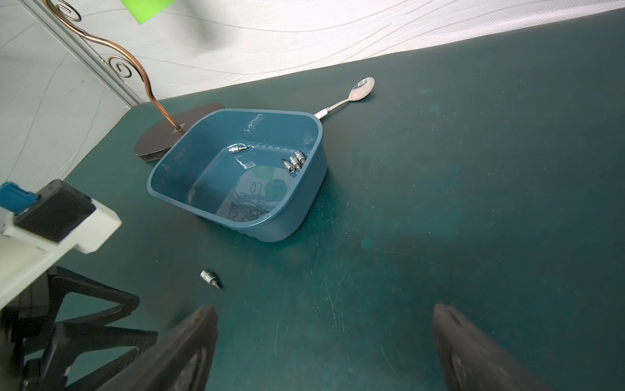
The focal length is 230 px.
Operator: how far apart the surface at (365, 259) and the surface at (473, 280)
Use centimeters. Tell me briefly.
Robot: About 9.8 cm, straight-line.
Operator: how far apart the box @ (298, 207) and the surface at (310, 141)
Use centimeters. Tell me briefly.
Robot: About 10.2 cm, straight-line.
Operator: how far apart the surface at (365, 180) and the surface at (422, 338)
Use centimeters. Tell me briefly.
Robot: About 17.1 cm, straight-line.
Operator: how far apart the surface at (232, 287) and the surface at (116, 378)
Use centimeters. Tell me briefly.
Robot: About 21.9 cm, straight-line.
